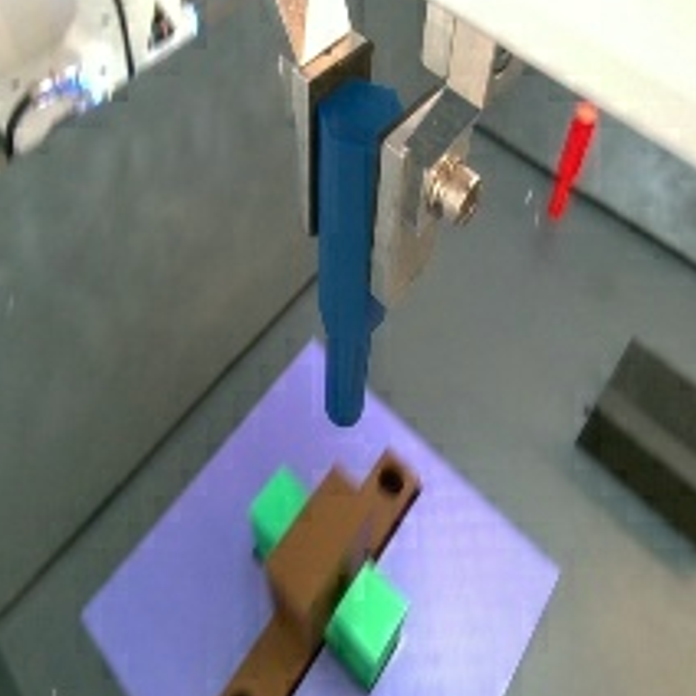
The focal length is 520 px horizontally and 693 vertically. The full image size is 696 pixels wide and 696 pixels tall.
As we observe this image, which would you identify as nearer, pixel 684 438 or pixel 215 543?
pixel 215 543

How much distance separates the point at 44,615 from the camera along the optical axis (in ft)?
1.257

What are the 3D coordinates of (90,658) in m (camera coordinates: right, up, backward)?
(-0.190, -0.172, -0.371)

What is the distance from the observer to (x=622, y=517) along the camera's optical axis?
432 mm

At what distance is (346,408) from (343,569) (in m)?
0.119

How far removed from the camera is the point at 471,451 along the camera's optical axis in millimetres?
456

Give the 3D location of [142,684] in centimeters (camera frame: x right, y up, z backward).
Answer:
(-12.8, -15.8, -31.6)

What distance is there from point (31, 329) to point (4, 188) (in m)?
0.082

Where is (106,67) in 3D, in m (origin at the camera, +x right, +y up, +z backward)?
(-0.269, 0.235, -0.557)

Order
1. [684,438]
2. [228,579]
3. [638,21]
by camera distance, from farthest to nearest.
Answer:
[684,438], [228,579], [638,21]

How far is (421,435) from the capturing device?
462 mm

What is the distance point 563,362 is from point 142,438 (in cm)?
39.2

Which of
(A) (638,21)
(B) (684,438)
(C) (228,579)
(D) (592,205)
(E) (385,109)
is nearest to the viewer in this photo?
(A) (638,21)

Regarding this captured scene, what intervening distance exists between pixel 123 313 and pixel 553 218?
0.465 metres

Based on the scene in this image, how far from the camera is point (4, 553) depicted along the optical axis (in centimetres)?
37.8

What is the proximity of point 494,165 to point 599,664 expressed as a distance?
42.6 cm

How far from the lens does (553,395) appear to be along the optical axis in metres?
0.484

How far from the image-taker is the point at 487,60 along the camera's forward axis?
0.102 metres

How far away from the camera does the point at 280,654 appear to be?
318 mm

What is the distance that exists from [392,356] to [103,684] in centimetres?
31.4

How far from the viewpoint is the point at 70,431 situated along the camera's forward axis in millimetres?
404

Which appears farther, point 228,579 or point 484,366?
point 484,366

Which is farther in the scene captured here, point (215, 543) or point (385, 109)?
point (215, 543)
